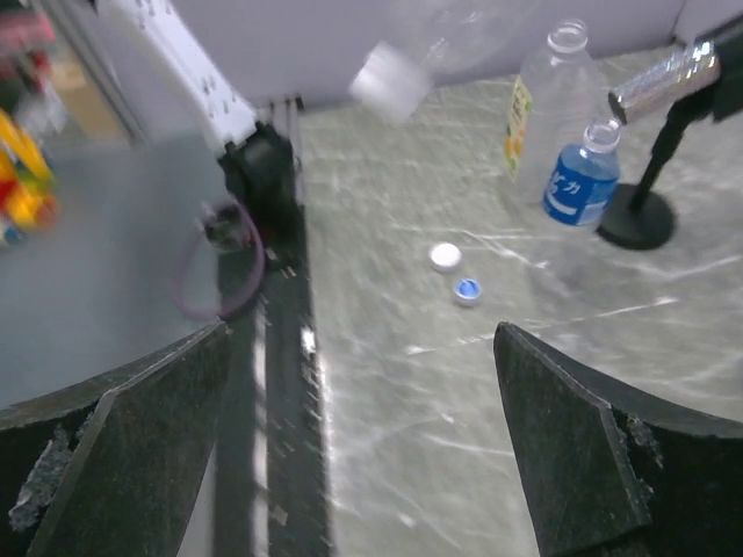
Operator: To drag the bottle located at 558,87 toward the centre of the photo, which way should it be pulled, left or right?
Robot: left
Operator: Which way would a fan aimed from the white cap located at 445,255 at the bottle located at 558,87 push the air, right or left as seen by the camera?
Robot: right
